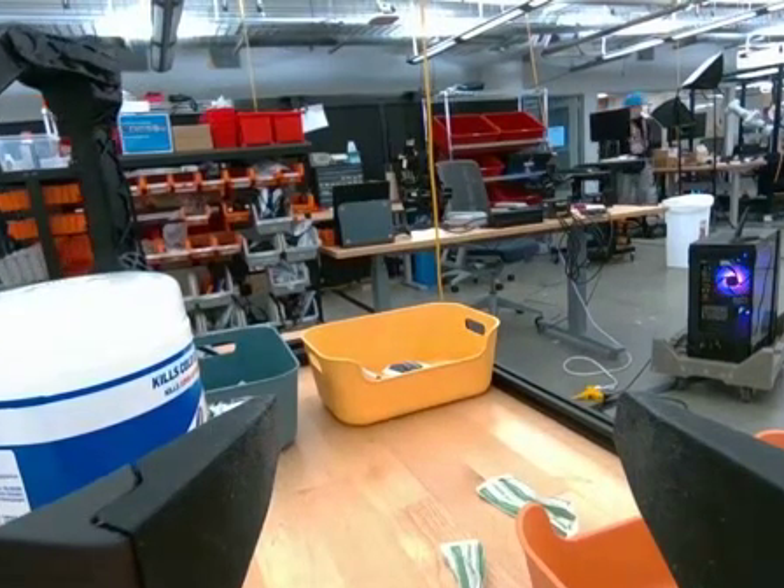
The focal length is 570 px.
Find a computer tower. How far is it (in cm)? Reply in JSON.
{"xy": [732, 265], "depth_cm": 224.8}
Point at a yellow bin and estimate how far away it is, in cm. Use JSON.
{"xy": [436, 335], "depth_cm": 71.1}
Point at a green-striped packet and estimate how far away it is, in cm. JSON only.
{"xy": [464, 557], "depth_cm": 37.1}
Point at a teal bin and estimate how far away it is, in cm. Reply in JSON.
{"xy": [251, 368], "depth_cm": 67.8}
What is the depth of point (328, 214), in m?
2.500
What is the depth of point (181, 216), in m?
2.216
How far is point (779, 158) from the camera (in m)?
4.772
